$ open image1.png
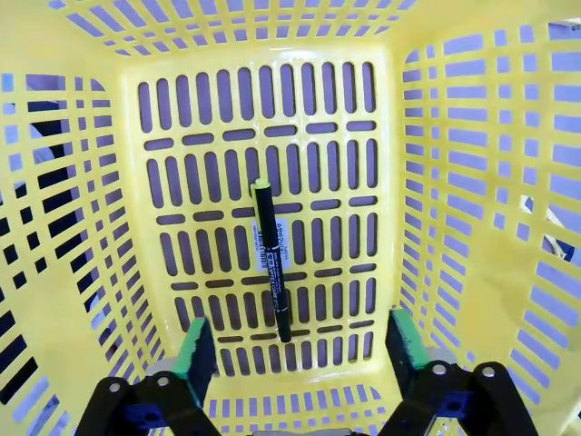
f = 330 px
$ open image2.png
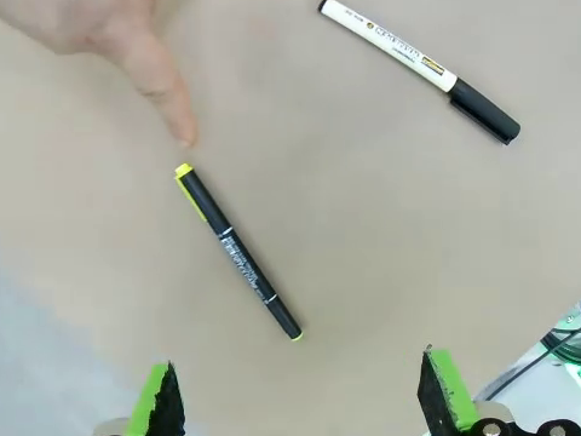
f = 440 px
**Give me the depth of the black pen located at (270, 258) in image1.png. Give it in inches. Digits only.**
8.9

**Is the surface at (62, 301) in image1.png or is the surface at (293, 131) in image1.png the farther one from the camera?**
surface at (293, 131) in image1.png

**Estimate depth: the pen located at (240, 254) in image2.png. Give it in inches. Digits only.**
10.5

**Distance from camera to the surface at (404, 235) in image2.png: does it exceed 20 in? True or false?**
false

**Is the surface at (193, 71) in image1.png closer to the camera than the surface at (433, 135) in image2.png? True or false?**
true

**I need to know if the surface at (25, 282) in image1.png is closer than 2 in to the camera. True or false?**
false

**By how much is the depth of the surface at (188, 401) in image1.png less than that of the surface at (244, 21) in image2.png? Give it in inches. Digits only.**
6.0

